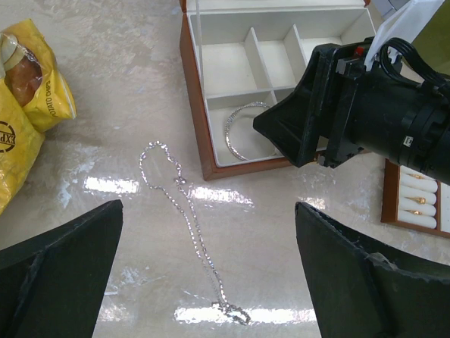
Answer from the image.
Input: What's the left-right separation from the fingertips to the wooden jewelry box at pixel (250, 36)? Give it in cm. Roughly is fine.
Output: The arm's lateral step to align the jaws with the wooden jewelry box at pixel (250, 36) is 4 cm to the right.
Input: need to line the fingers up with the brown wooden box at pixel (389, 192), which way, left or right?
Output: In the photo, the brown wooden box at pixel (389, 192) is found to the right of the gripper.
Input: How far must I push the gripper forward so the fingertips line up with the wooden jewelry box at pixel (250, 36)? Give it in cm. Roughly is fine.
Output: The approach-axis offset between the TCP and the wooden jewelry box at pixel (250, 36) is 26 cm.
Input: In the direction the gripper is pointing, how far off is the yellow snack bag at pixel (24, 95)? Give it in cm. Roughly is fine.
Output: Projected onto the approach axis, the distance from the fingertips to the yellow snack bag at pixel (24, 95) comes to 13 cm.
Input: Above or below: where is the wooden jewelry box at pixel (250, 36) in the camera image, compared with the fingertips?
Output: In the camera image, the wooden jewelry box at pixel (250, 36) is above the fingertips.
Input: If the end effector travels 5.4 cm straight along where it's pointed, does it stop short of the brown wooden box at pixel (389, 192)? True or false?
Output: True
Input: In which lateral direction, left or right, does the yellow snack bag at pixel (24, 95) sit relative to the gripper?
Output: The side of the gripper that the yellow snack bag at pixel (24, 95) is on is the left.
